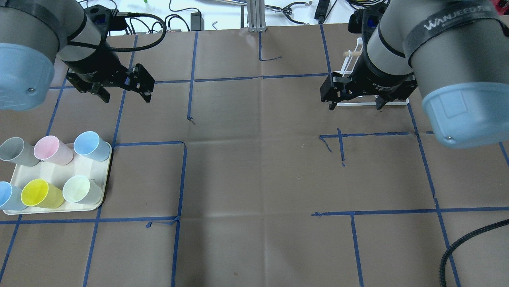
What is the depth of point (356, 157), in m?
0.841
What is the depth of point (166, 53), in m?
1.051
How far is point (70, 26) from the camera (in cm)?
38.6
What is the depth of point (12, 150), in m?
0.861
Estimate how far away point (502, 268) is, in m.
0.702
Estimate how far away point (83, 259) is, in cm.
76.7
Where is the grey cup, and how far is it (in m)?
(25, 156), 0.844 m
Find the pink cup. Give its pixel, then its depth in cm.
(48, 148), 86.5 cm
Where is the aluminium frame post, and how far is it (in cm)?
(257, 23), 103.2 cm
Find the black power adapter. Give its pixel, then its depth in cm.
(197, 22), 120.3 cm
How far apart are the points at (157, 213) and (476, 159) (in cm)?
95.6
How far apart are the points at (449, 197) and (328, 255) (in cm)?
37.7
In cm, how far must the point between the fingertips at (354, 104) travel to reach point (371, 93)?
12.3
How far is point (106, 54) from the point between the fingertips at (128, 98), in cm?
15.2
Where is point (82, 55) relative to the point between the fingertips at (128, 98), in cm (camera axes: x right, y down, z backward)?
1.1, -3.6, 17.7
